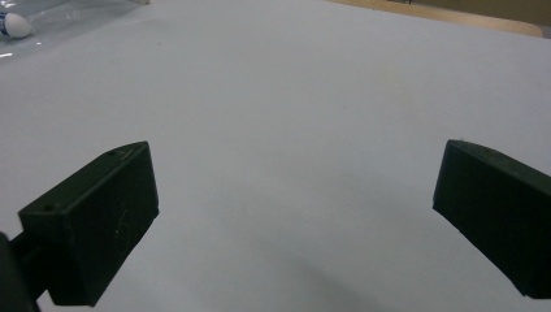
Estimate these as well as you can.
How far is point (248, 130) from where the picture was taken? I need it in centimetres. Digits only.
21.8
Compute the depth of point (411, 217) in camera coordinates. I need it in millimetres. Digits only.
163
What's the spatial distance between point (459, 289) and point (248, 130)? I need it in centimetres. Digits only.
16.1
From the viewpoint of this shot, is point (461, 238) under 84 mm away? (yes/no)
no
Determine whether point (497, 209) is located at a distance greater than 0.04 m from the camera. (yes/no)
yes
